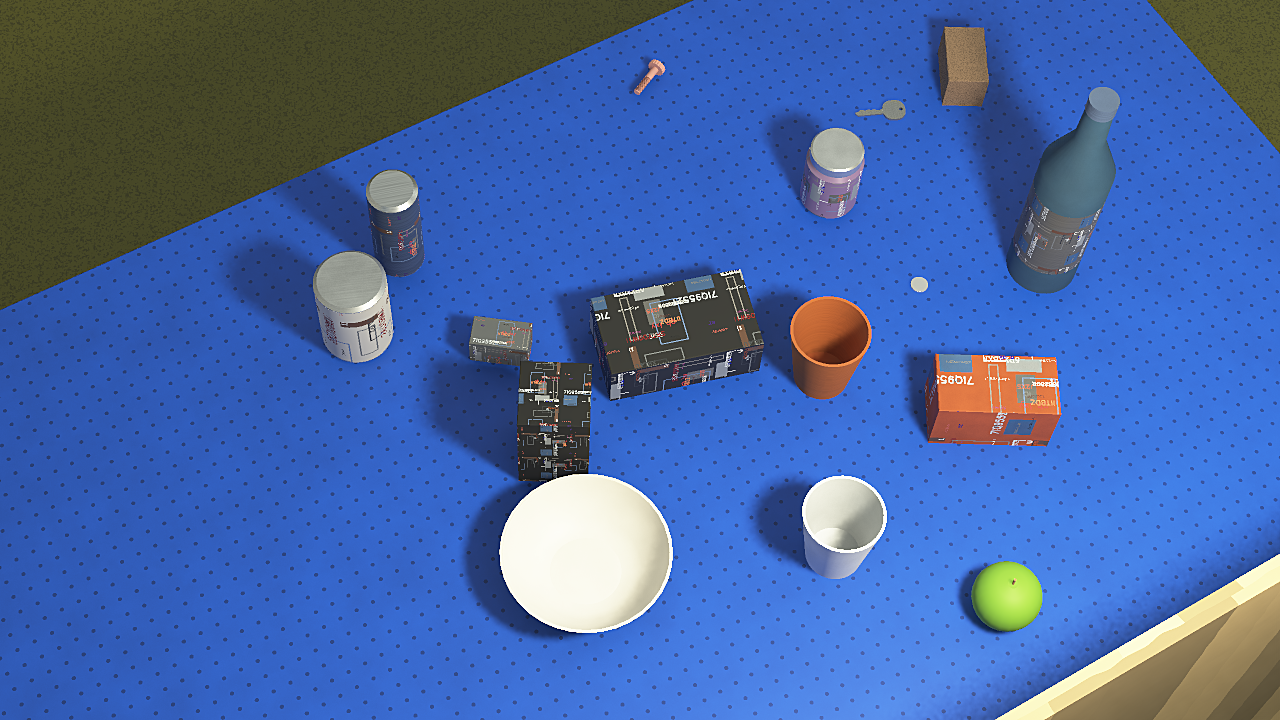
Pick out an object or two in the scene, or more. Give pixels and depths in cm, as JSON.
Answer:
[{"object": "jar", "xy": [832, 173], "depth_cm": 222.5}]

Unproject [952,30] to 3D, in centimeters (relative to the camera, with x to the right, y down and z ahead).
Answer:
(35.3, -37.2, 237.5)

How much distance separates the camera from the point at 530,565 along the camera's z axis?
6.816 feet

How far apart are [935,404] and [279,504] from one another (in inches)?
26.34

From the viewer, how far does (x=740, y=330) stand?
2.161 m

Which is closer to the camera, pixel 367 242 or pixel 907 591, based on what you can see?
pixel 907 591

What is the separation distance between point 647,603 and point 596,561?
3.39 inches

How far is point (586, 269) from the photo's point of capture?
2.260m

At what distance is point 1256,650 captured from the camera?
202.3cm

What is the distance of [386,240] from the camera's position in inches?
85.82

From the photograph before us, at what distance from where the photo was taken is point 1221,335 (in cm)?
224.8

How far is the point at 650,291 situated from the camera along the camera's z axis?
7.151ft

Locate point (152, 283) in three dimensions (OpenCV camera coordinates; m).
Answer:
(-0.517, -0.081, 2.232)

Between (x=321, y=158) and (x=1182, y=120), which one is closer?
(x=1182, y=120)

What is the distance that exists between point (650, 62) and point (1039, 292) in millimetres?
507

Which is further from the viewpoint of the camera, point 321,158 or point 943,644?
point 321,158

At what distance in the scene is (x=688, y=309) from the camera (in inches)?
85.47

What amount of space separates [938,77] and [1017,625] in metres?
0.684
